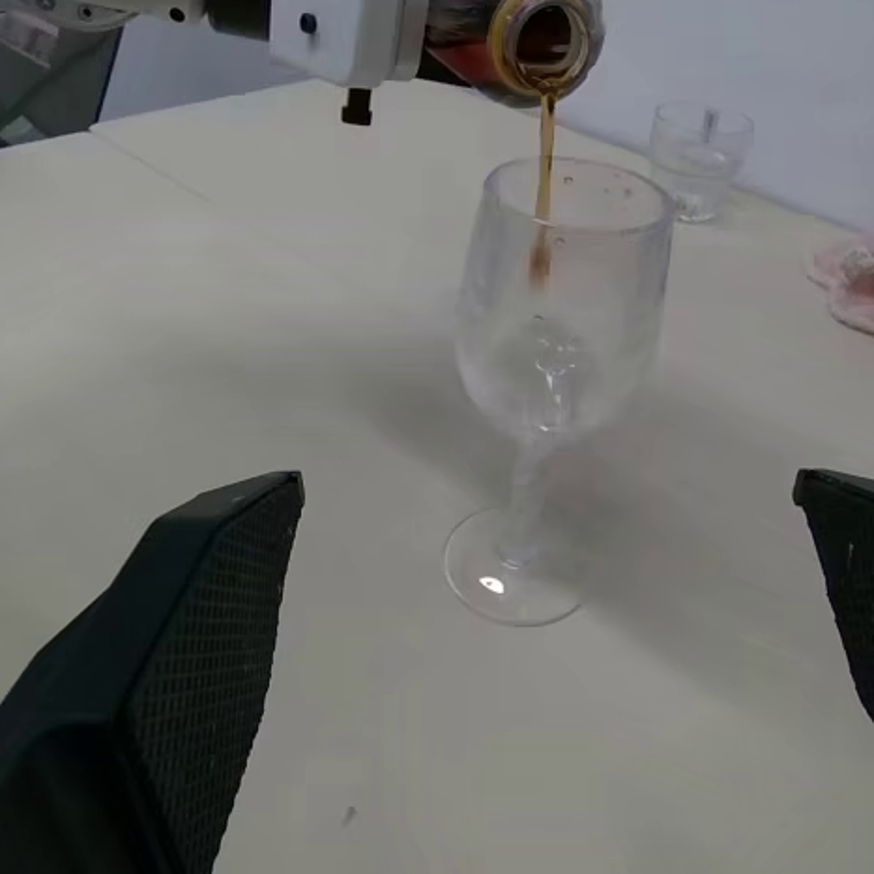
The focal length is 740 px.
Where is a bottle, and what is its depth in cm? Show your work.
Pixel: (519, 36)
Opposite edges: (427, 41), (603, 41)
Apparent size = 603 - 427 = 176 px
Physical size ≈ 5.3 cm
Depth = focal length × physical size / apparent size = 740 × 5.3 / 176 = 22.3 cm
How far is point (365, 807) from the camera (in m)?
0.247
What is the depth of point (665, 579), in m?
0.331
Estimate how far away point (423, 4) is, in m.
0.212
